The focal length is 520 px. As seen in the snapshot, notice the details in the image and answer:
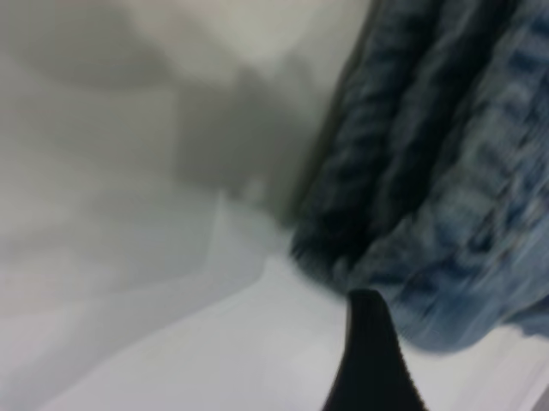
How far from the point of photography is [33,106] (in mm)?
92

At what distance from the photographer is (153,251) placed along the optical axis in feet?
0.414

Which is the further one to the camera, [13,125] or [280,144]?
[280,144]

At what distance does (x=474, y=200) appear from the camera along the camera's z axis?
13.1cm

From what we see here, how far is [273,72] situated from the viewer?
126 millimetres

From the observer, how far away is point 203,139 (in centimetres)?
12.1

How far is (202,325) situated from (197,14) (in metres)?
0.088

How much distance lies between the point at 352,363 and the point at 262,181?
6.3 cm

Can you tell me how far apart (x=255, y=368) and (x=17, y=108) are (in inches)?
4.97

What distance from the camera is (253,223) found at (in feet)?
0.485

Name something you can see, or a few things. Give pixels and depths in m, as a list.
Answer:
- waistband (412, 171): 0.145 m

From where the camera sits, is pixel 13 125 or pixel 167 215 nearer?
pixel 13 125

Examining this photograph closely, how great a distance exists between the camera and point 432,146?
143mm

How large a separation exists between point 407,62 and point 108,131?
3.32 inches

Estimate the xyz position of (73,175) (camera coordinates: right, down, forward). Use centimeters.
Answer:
(-4.0, -0.7, 10.3)

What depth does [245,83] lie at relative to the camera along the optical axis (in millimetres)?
122

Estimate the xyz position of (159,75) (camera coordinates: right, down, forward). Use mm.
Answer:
(-24, -27, 105)
